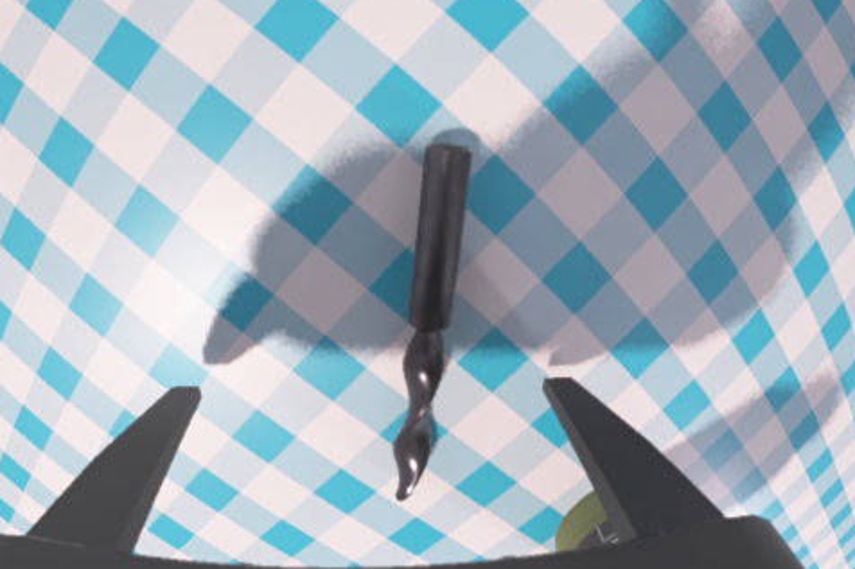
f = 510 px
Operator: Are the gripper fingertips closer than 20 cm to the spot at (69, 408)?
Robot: yes
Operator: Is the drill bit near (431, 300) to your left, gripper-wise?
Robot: no
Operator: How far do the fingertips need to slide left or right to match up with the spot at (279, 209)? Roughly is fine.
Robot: 2 cm left
